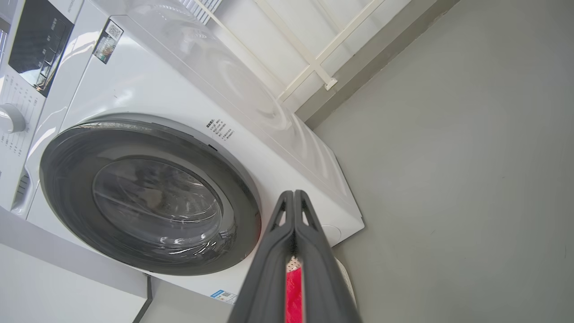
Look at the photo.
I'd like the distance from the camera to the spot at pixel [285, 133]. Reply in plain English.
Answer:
Relative to the camera, the spot at pixel [285, 133] sits at a depth of 24.1 inches.
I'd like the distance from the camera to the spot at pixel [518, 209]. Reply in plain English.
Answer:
Relative to the camera, the spot at pixel [518, 209] sits at a depth of 16.8 inches.
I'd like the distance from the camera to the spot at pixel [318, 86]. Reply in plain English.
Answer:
Relative to the camera, the spot at pixel [318, 86] sits at a depth of 55.9 inches.
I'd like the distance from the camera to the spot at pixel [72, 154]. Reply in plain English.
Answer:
Relative to the camera, the spot at pixel [72, 154] sits at a depth of 16.0 inches.
